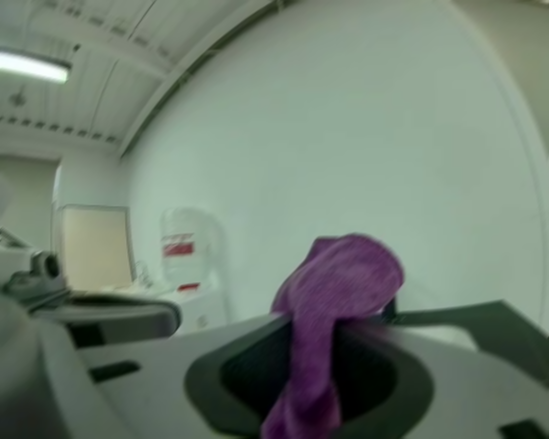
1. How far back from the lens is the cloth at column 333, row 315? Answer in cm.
~7.9 cm
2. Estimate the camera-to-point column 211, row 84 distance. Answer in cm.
~137.0 cm
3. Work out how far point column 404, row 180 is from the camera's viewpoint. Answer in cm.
~57.4 cm
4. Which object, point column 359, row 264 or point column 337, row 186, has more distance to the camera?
point column 337, row 186
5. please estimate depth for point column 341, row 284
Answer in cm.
~8.4 cm
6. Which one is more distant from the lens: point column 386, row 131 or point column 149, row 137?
point column 149, row 137
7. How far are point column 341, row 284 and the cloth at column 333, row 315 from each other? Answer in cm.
~1.6 cm
